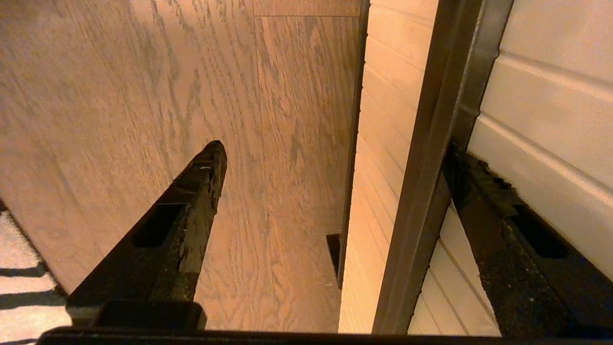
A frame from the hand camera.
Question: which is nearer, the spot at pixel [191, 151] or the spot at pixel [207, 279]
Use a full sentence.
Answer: Out of the spot at pixel [191, 151] and the spot at pixel [207, 279], closest to the camera is the spot at pixel [191, 151].

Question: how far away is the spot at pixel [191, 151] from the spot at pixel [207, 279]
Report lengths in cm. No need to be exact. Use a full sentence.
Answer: A straight line from the spot at pixel [207, 279] to the spot at pixel [191, 151] would be 25 cm long.

